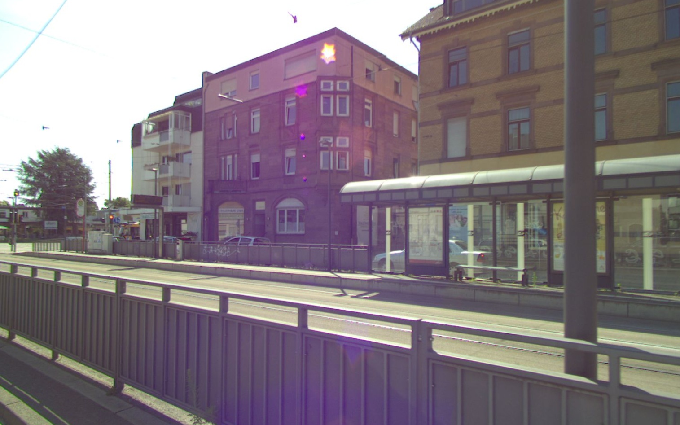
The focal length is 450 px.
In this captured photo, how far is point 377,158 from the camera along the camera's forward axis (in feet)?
108

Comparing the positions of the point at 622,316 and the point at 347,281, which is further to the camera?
the point at 347,281

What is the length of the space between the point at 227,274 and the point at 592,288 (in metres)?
11.5

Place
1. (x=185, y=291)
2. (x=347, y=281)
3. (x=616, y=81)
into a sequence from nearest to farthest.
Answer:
(x=616, y=81) < (x=185, y=291) < (x=347, y=281)

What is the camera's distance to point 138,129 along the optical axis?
143ft

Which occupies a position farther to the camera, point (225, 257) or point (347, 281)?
point (225, 257)

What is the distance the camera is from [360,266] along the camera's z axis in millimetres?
15692

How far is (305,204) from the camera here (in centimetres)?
3003

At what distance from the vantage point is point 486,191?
37.5 feet

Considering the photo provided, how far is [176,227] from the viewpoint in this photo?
130ft

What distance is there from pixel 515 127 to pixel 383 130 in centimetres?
1209

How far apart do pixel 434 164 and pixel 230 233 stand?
17.2 m

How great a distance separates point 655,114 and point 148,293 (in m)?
20.3

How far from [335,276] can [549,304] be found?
584 cm

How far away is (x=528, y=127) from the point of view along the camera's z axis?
2261cm

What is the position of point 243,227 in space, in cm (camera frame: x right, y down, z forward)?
(-749, 114, 3405)

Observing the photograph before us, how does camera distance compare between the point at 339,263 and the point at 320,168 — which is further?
the point at 320,168

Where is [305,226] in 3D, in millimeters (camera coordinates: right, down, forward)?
(-2355, 939, 29929)

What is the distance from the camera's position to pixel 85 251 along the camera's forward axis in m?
28.2

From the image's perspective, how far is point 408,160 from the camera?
36.9 m

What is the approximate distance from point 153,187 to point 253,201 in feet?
47.1

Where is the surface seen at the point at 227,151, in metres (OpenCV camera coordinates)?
(-9.02, -4.71, 35.21)

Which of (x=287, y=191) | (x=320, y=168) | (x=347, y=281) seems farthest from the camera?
(x=287, y=191)
